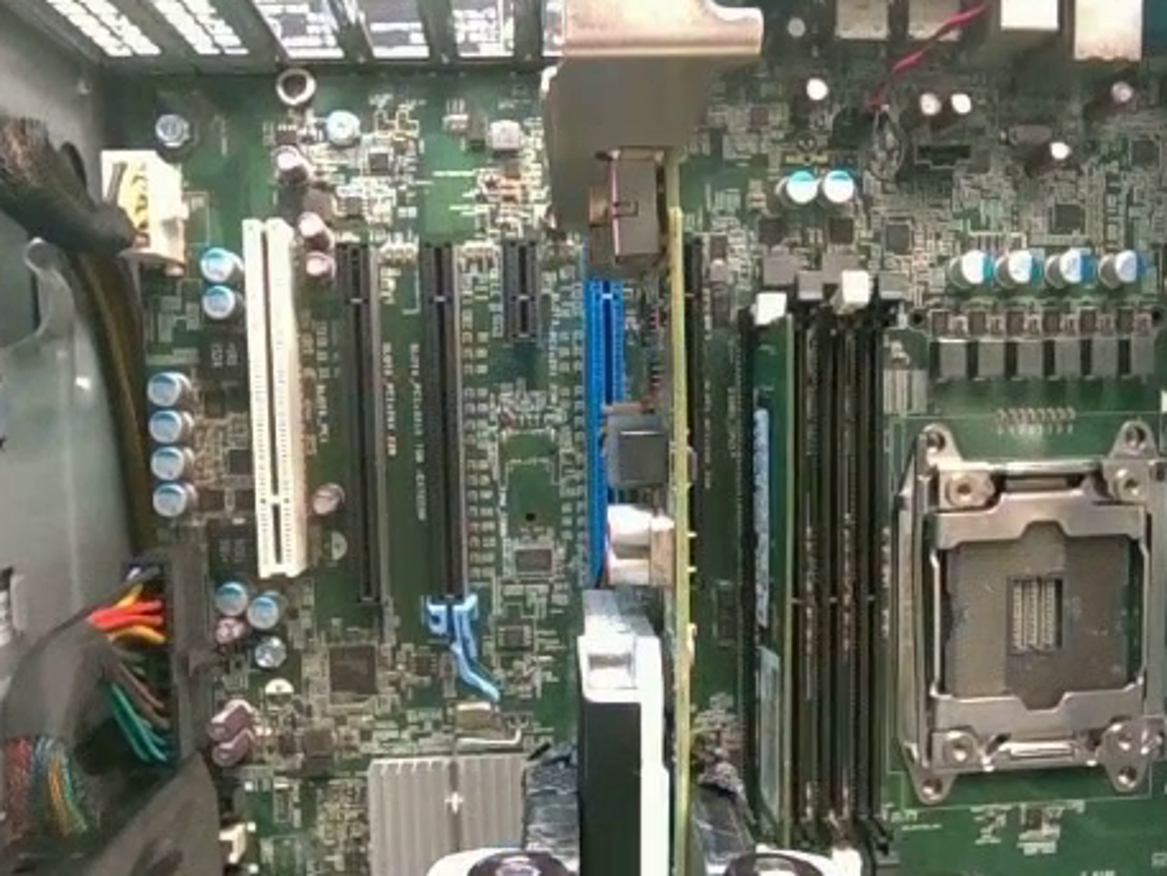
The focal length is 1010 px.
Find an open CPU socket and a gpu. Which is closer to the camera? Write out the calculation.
Open CPU socket: at (1035, 629), depth ≈ 27.1 cm
Gpu: at (624, 731), depth ≈ 12.5 cm
Depths: 12.5 < 27.1
Closer to the camera: gpu
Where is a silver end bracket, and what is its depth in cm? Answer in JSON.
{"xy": [644, 52], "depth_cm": 12.0}
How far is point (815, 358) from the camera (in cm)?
25.9
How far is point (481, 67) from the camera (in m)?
0.249
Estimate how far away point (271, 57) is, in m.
0.238
